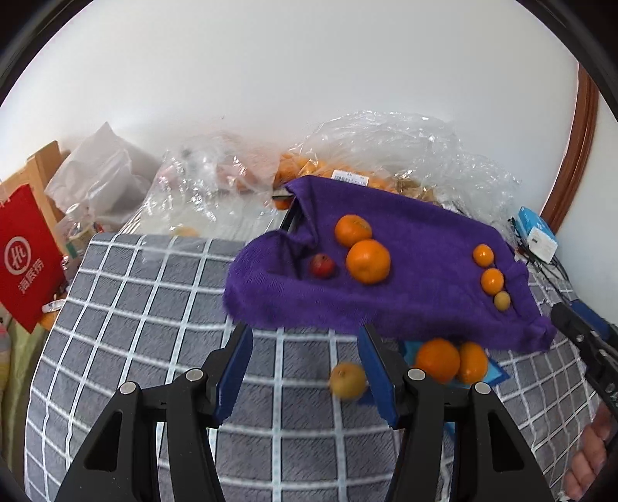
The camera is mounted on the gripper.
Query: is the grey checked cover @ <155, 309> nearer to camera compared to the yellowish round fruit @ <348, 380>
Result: No.
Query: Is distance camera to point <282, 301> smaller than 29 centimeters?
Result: Yes.
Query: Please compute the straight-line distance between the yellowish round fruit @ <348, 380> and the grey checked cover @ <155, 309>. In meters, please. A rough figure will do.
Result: 0.17 meters.
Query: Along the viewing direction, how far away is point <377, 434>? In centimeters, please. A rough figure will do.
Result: 13 centimeters.
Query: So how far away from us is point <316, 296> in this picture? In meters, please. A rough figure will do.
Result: 0.17 meters.
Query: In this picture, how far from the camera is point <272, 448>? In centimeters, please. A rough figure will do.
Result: 12 centimeters.
